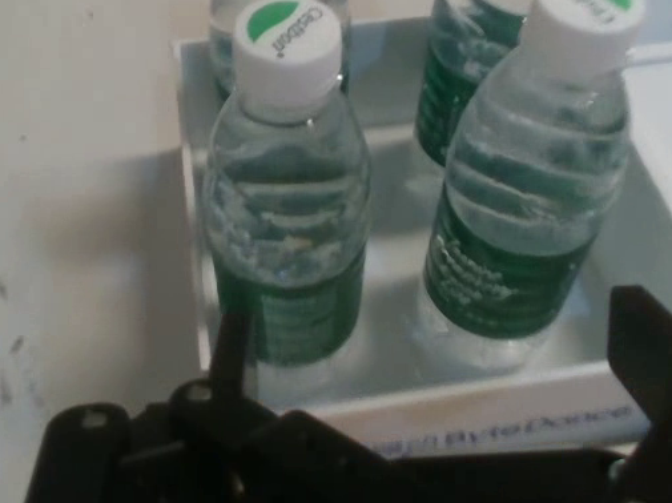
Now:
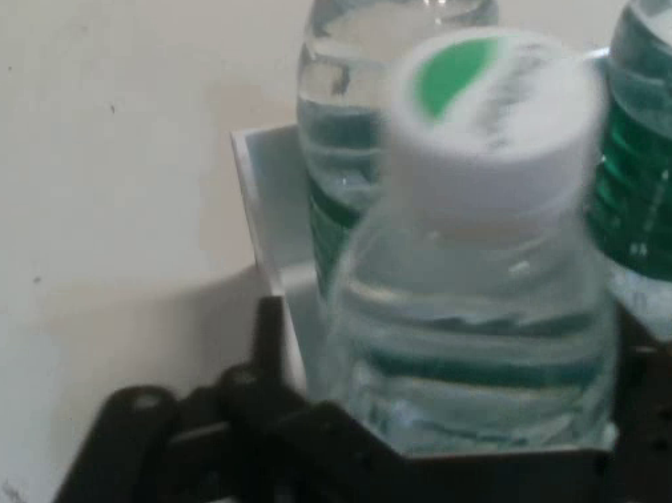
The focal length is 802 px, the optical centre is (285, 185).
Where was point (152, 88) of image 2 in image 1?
[125, 3]
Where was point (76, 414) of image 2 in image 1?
[46, 233]
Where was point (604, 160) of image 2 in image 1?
[425, 88]
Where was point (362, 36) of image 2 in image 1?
out of view
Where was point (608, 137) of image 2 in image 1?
[427, 72]
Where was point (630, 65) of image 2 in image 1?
[438, 24]
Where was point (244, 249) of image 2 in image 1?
[175, 133]
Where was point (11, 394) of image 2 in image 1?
[0, 216]
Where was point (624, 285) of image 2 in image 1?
[439, 179]
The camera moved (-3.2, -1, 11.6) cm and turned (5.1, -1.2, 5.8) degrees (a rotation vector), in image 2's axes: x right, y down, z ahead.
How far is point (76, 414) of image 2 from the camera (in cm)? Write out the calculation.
Match in image 1: (46, 233)
Lens distortion: small
Without the rotation = (46, 233) rotated by (-5.1, 1.2, -5.8) degrees = (71, 328)
Shift in y = 328 − 414 = -86 px
Pixels from centre = 328 − 185 = 143 px
Depth = (focal length × move down − pixels from centre × move ahead) ÷ shift = (802 × (-1) − 143 × 11.6) ÷ (-86) = (-802 − 1658.8) ÷ (-86) = -2460.8 ÷ (-86) = 28.6 cm
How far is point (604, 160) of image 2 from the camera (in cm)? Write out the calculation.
Match in image 1: (425, 88)
Lens distortion: small
Without the rotation = (425, 88) rotated by (-5.1, 1.2, -5.8) degrees = (434, 145)
Shift in x = 434 − 604 = -170 px
Pixels from centre = 434 − 285 = 149 px
Depth = (focal length × move right − pixels from centre × move ahead) ÷ shift = (802 × (-3.2) − 149 × 11.6) ÷ (-170) = (-2566.4 − 1728.4) ÷ (-170) = -4294.8 ÷ (-170) = 25.3 cm
